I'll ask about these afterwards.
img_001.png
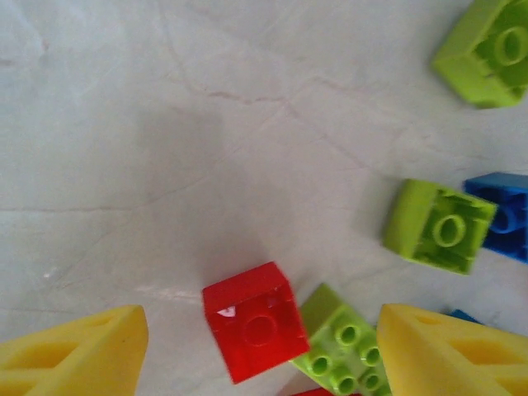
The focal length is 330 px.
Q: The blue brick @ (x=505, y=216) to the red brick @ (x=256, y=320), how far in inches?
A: 4.5
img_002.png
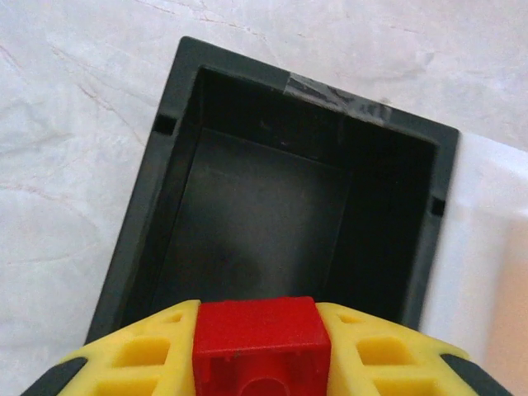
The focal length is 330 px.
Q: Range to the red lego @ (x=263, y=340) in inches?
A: 2.6
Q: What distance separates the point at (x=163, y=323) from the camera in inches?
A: 3.0
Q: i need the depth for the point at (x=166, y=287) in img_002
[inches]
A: 7.3
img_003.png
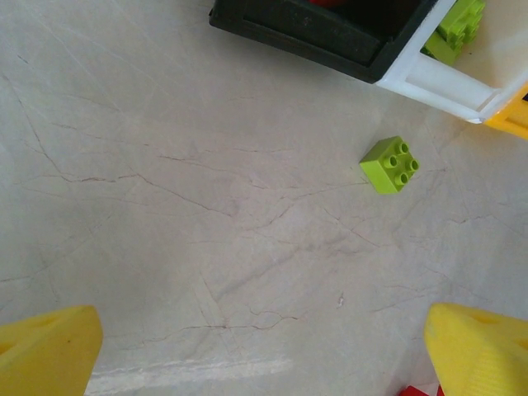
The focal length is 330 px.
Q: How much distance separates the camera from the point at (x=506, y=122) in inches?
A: 10.9
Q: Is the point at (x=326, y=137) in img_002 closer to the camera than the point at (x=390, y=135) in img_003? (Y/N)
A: Y
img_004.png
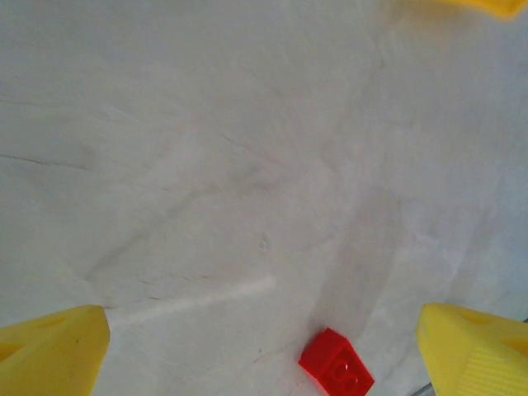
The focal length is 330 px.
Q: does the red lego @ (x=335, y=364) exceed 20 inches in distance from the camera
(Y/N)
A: N
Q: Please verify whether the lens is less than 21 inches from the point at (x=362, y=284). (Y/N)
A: Y
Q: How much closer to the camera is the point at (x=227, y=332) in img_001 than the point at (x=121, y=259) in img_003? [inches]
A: 2.2
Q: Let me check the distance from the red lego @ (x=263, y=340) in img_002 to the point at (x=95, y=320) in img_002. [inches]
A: 2.8
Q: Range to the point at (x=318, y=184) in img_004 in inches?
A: 8.4
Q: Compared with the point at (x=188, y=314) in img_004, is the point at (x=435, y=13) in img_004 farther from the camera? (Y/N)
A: Y
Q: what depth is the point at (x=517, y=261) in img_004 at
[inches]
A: 14.5
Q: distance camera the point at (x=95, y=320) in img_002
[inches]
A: 4.3
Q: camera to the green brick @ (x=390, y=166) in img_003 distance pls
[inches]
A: 9.1
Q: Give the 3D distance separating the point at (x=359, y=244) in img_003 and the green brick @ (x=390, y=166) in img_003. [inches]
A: 2.4
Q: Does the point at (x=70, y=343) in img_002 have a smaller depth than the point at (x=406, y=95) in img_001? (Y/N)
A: N
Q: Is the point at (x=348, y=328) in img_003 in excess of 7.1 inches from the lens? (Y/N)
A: Y
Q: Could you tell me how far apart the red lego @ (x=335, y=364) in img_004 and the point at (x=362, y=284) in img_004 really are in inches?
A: 2.5
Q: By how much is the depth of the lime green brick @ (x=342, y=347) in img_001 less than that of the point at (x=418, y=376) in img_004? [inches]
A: 6.2
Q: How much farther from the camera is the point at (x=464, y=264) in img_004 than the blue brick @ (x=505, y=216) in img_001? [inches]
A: 7.0
